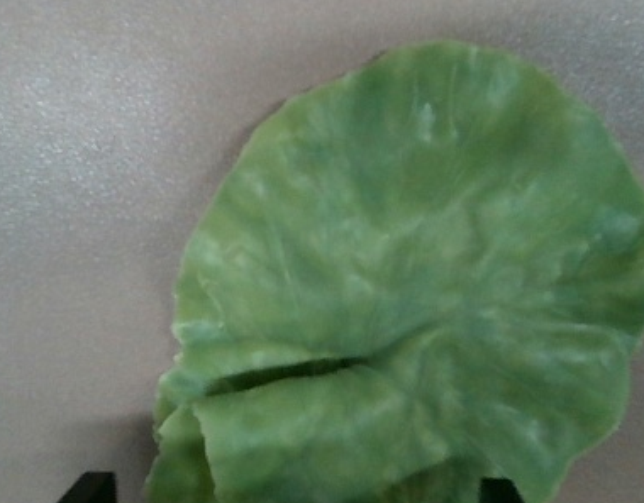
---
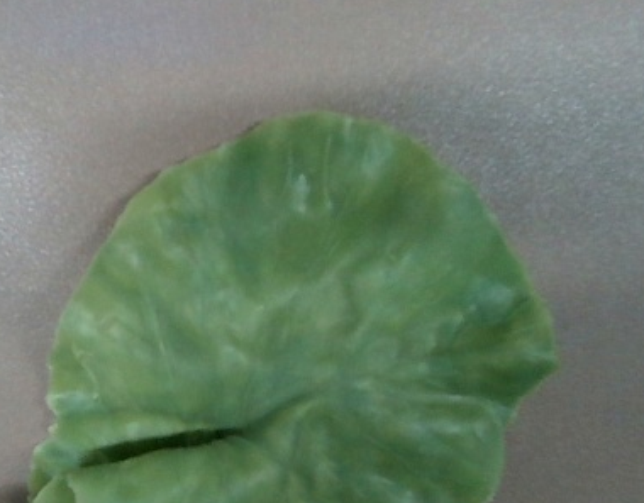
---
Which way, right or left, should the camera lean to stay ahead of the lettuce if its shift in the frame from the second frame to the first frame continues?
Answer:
right
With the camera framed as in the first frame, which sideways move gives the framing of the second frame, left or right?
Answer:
right
